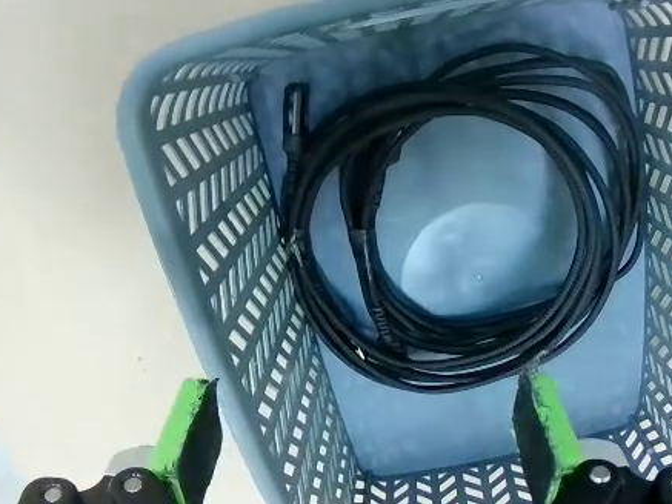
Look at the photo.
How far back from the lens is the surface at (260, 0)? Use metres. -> 0.259 m
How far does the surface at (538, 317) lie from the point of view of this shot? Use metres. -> 0.287 m
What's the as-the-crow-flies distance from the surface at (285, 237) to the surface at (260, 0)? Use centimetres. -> 12.2 cm
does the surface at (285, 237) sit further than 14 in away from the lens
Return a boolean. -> false
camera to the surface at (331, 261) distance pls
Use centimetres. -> 30.5 cm
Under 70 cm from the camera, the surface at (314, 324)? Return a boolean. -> true
